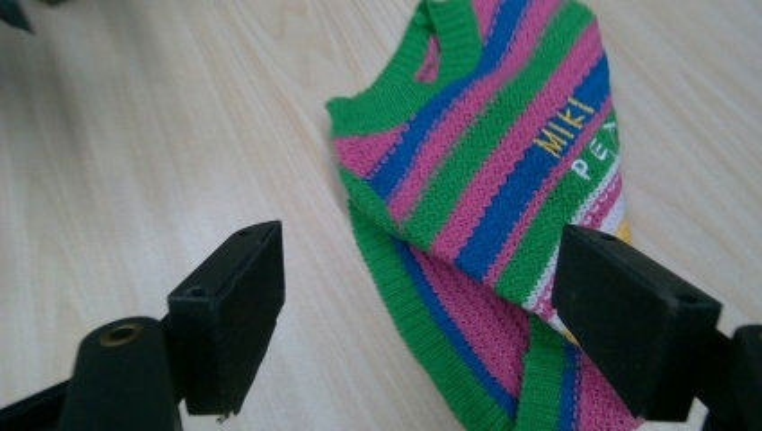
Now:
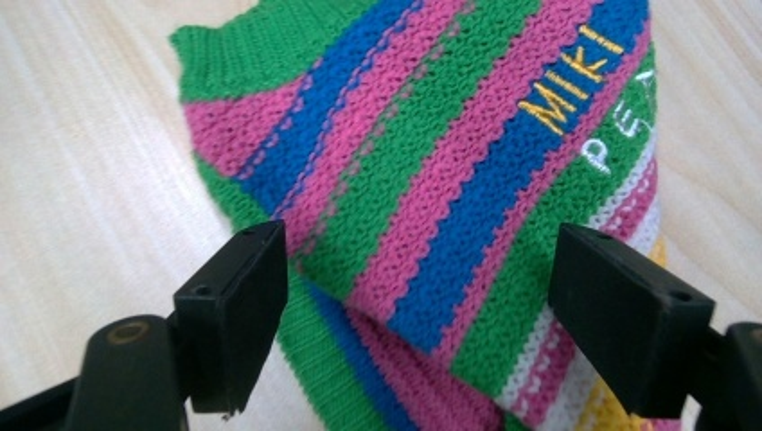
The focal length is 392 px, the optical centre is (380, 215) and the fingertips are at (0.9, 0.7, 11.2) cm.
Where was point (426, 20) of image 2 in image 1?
[477, 94]
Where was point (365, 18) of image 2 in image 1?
[441, 92]
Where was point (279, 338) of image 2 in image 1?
[378, 286]
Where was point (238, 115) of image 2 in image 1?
[365, 144]
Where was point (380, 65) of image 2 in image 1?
[450, 118]
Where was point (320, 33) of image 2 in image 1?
[415, 100]
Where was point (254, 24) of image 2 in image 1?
[375, 95]
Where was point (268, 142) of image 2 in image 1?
[382, 160]
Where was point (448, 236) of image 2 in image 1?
[491, 215]
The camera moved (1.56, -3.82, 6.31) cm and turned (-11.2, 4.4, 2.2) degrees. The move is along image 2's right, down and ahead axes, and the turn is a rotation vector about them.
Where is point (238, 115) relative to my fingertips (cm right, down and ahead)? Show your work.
In image 1: (365, 144)
Lens distortion: small
Corrected for the turn = (365, 144) rotated by (11.2, -4.4, -2.2) degrees = (328, 61)
Disparity in x = 328 - 238 = 90 px
Pixels from centre = 328 - 380 = -52 px
Depth = (focal length * move right - pixels from centre * move ahead) / disparity = (392 * 1.56 - (-52) * 6.31) / 90 = (611.52 - (-328.12)) / 90 = 939.64 / 90 = 10.4 cm
Right of the camera = (x - centre x) * depth / focal length = (238 - 380) * 10.4 / 392 = -3.8 cm
Down from the camera = (y - centre y) * depth / focal length = (115 - 215) * 10.4 / 392 = -2.7 cm
Offset = (right, down, depth) - fingertips = (-3.8, -2.7, 10.4) - (0.9, 0.7, 11.2) = (-4.7, -3.4, -0.8) cm
Is that point where the fingertips would close? no
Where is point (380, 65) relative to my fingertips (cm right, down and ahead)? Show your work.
In image 1: (450, 118)
Lens distortion: small
Corrected for the turn = (450, 118) rotated by (11.2, -4.4, -2.2) degrees = (418, 31)
Disparity in x = 418 - 380 = 38 px
Pixels from centre = 418 - 380 = 38 px
Depth = (focal length * move right - pixels from centre * move ahead) / disparity = (392 * 1.56 - 38 * 6.31) / 38 = (611.52 - 239.78) / 38 = 371.74 / 38 = 9.8 cm
Right of the camera = (x - centre x) * depth / focal length = (380 - 380) * 9.8 / 392 = 0.0 cm
Down from the camera = (y - centre y) * depth / focal length = (65 - 215) * 9.8 / 392 = -3.8 cm
Offset = (right, down, depth) - fingertips = (0.0, -3.8, 9.8) - (0.9, 0.7, 11.2) = (-0.9, -4.5, -1.4) cm
Is that point where the fingertips would close? no
